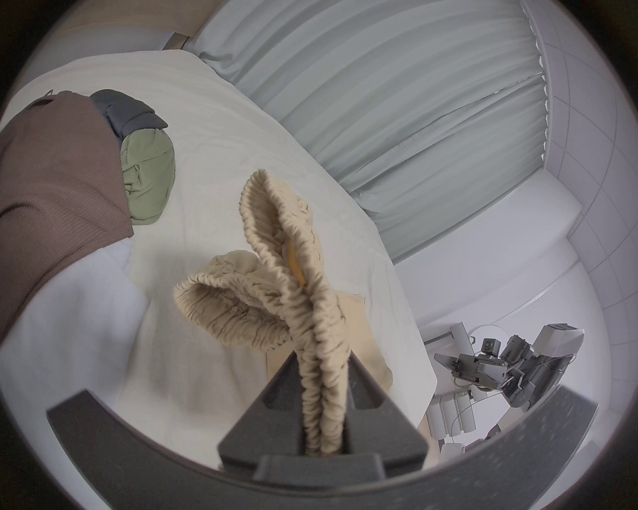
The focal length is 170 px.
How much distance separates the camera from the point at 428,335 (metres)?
1.97
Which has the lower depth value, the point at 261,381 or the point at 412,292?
point at 261,381
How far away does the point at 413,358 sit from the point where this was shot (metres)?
0.63
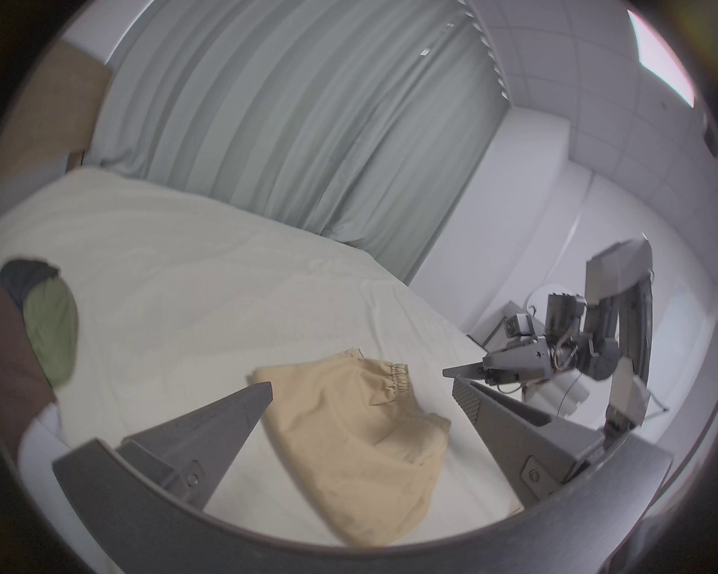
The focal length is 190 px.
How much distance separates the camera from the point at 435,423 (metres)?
0.26
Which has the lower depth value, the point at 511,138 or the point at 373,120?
point at 373,120
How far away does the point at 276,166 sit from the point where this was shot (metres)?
0.92
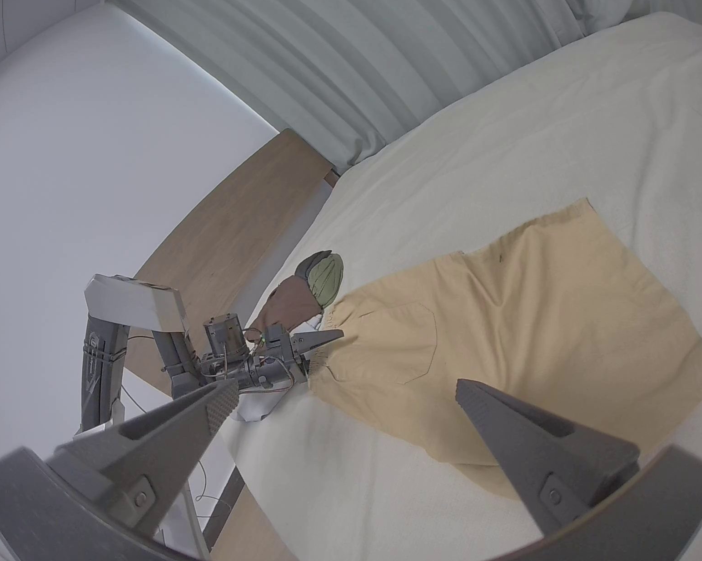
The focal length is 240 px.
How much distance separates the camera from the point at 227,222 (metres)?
0.99
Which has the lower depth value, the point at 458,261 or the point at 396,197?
point at 458,261
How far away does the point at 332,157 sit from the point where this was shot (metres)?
1.33
